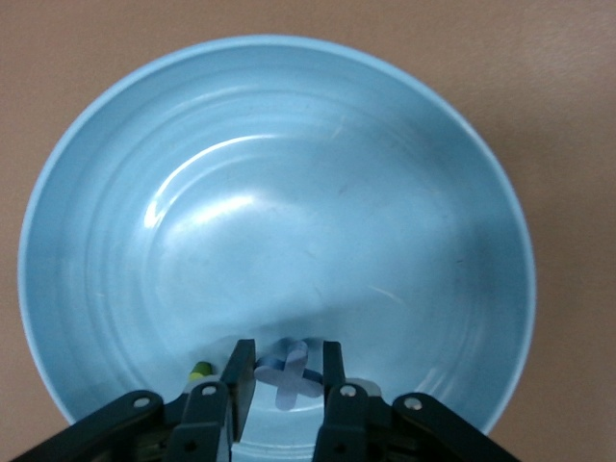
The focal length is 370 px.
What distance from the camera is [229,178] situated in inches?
6.14

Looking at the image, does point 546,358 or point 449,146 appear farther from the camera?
point 546,358

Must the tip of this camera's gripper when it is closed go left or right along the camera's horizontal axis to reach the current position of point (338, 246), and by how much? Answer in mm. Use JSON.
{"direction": "right", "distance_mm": 22}

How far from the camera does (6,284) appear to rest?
6.91 inches

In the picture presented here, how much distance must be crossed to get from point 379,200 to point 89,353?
0.144 m

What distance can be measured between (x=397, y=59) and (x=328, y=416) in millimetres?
133

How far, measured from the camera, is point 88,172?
14.9 centimetres

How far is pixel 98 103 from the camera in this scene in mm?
134

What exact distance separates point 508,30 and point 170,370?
0.668 ft

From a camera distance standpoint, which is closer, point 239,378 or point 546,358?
point 239,378

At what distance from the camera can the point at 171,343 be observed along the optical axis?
0.559 feet

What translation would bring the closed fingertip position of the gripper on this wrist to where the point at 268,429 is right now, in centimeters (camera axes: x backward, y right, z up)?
(-1.0, -1.0, -2.9)

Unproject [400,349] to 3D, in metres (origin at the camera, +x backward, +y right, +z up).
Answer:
(-0.164, 0.040, -0.051)

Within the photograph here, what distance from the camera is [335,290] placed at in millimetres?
162

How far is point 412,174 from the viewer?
149 millimetres

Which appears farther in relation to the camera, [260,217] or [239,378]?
[260,217]

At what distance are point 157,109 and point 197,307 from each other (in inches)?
3.35

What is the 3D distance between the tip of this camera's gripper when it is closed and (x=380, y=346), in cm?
4.3

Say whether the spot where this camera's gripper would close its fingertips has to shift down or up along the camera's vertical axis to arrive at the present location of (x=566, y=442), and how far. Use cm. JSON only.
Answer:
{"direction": "down", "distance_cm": 3.6}

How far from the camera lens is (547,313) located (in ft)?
0.542

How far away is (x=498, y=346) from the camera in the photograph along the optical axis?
0.147 meters

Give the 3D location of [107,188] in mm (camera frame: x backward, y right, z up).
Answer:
(-154, -85, 19)

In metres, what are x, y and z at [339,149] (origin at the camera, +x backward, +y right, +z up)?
(-0.151, 0.011, 0.034)

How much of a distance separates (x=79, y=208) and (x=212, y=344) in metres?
0.081

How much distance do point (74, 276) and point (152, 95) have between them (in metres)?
0.084
